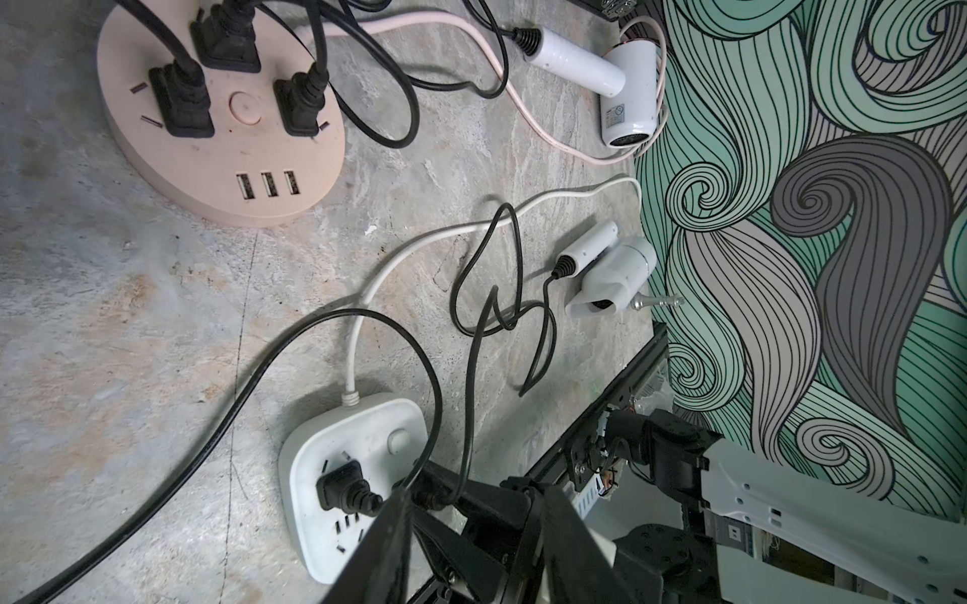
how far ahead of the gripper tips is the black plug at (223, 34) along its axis About 13.2cm
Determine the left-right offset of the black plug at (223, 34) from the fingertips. 11.7cm to the left
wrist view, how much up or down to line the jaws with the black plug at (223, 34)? 12.4cm up
